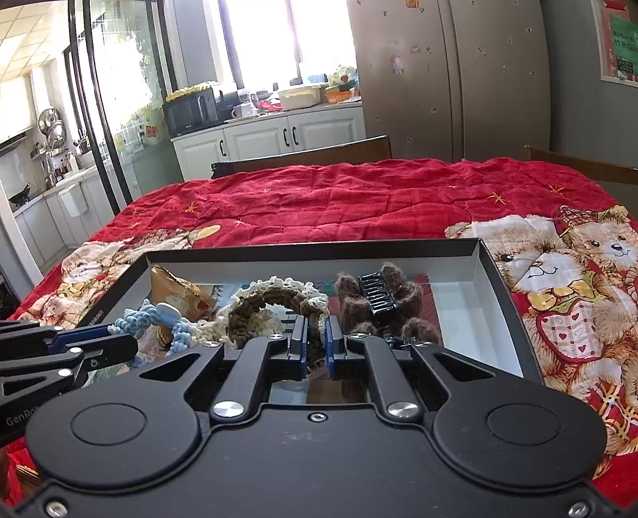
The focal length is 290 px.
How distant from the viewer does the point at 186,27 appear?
1704 mm

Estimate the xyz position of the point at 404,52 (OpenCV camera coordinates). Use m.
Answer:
(0.367, -0.833, 1.010)

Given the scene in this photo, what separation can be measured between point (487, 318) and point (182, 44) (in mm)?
2647

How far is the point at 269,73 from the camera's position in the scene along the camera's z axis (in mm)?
1927

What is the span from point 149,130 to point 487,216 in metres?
2.252

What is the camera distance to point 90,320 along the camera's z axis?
0.201 metres

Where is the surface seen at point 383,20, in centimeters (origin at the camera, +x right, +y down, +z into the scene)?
(27.9, -96.5, 94.6)

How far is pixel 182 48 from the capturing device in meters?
1.810

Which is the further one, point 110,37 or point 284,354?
point 110,37

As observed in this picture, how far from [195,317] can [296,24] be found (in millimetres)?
2213

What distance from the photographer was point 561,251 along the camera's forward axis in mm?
227

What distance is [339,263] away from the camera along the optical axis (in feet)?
0.782

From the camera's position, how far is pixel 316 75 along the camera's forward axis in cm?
177.0

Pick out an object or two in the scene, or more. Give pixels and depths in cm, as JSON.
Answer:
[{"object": "red teddy-bear quilt", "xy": [339, 199], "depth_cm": 39.8}, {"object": "shallow black box", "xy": [490, 312], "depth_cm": 17.3}]

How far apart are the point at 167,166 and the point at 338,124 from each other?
1.349 meters

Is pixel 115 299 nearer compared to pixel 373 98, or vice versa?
pixel 115 299

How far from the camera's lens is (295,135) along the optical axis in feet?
5.503
